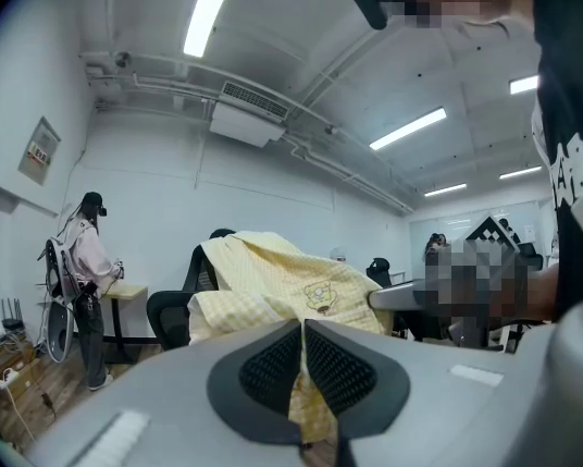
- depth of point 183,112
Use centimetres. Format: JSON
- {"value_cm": 191.2}
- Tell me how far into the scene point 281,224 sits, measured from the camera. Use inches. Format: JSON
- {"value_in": 107.5}
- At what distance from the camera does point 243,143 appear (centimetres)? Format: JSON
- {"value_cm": 250.2}
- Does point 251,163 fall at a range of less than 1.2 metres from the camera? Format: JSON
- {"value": false}
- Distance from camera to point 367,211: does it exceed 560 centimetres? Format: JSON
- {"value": false}
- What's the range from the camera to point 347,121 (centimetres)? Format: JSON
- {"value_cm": 268.5}
